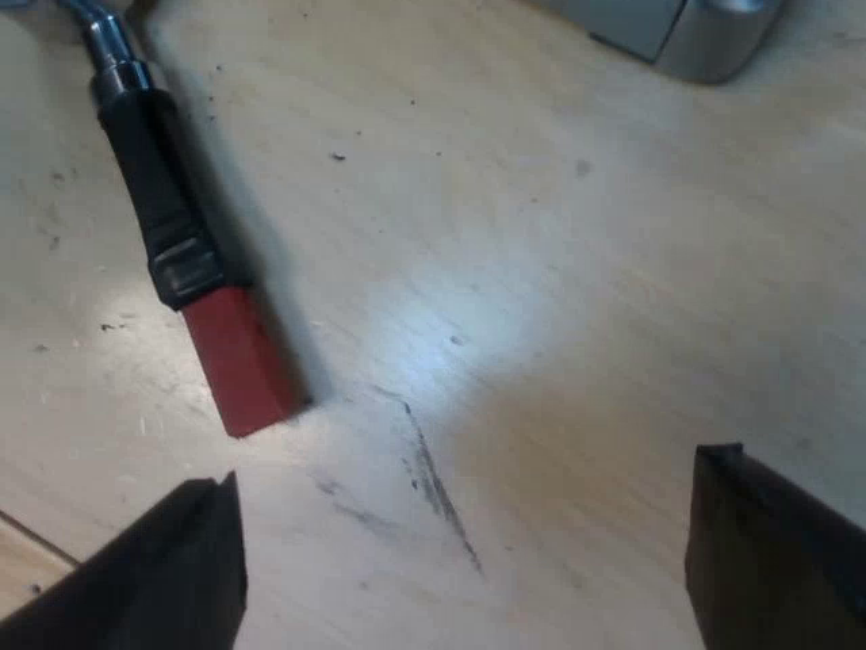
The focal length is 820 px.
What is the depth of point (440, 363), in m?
0.28
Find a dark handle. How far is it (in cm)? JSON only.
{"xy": [142, 121], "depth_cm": 27.2}
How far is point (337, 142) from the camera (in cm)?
28.5
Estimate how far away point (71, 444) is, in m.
0.30
